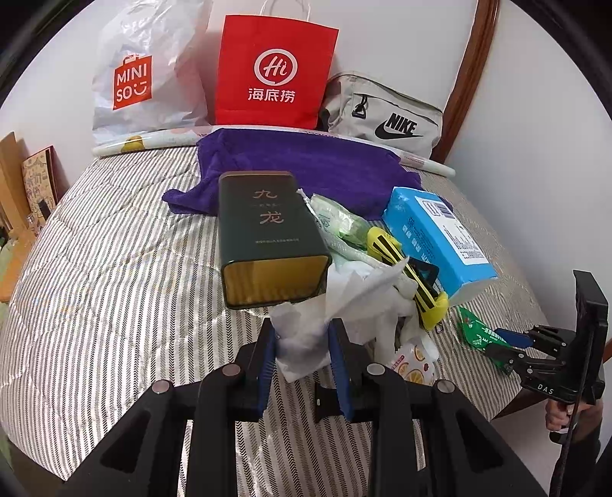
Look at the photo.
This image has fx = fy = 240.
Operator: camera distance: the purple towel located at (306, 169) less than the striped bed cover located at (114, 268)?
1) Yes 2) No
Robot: 2) No
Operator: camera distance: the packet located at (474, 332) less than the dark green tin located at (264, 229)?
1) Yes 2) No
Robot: 2) No
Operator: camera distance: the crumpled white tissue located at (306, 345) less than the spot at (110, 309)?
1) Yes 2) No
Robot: 1) Yes
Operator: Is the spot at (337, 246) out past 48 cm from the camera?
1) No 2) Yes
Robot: 1) No
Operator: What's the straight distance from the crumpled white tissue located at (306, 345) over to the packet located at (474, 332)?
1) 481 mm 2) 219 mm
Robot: 2) 219 mm
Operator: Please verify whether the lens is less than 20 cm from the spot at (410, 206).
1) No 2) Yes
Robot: 1) No
